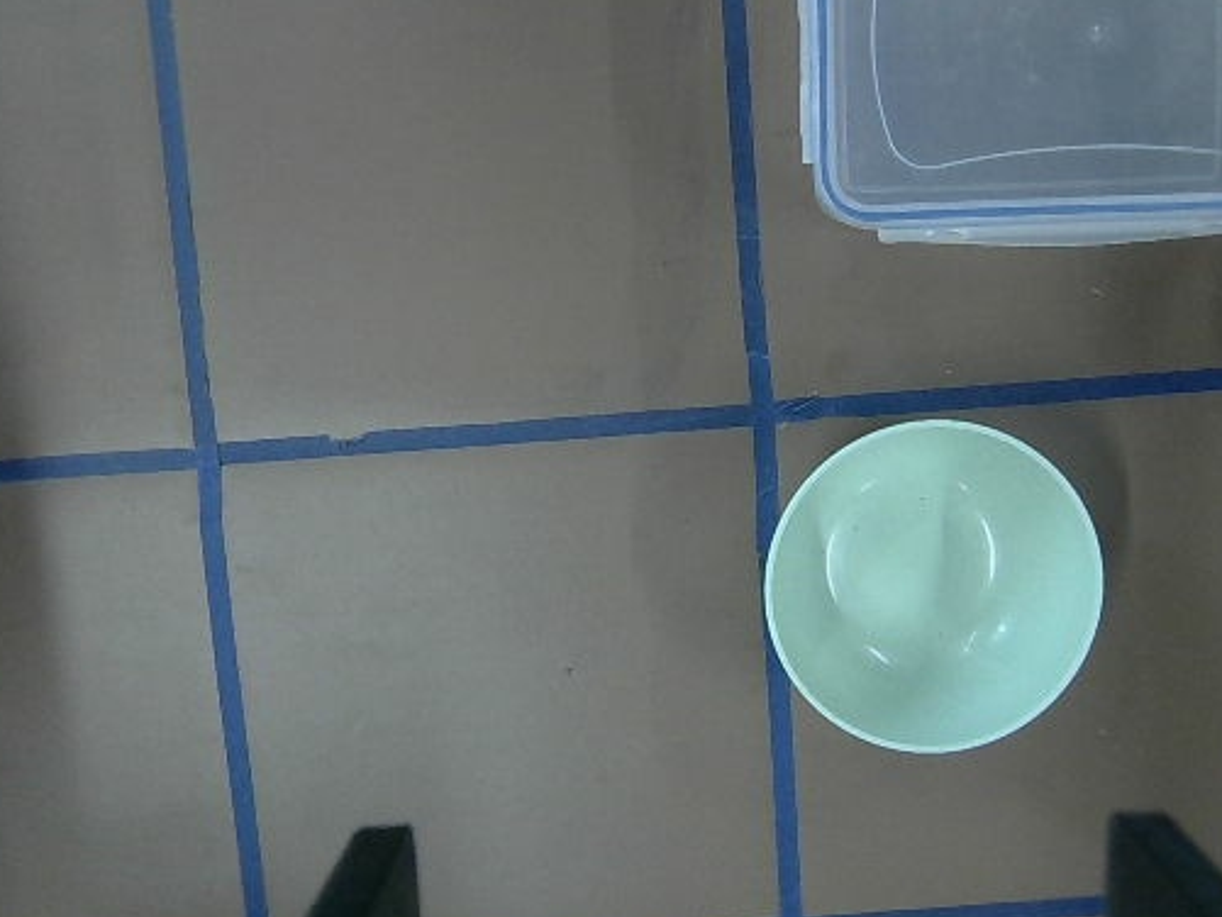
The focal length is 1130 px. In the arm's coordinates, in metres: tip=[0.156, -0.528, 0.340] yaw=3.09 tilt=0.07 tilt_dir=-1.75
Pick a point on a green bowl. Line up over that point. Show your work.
Green bowl: at (935, 581)
Going straight down, the gripper lands at: (699, 541)
Error right in the image ≈ 0.103 m
Error up in the image ≈ -0.019 m
Image right, in the arm's axes = (cos(yaw), sin(yaw)) = (cos(3.09), sin(3.09)) = (-0.999, 0.052)
Image up, in the arm's axes = (-sin(yaw), cos(yaw)) = (-0.052, -0.999)
Move = error right · image right + error up · image up = 0.103 · (-0.999, 0.052) + (-0.019) · (-0.052, -0.999) = (-0.102, 0.024) m
Goal = tip + move = (0.156, -0.528) + (-0.102, 0.024) = (0.054, -0.504) m
Length of the move = √((-0.102)² + 0.024²) = 0.105 m
Lined up to begin with (within 0.02 m)? 0.105 ≥ 0.02, so no
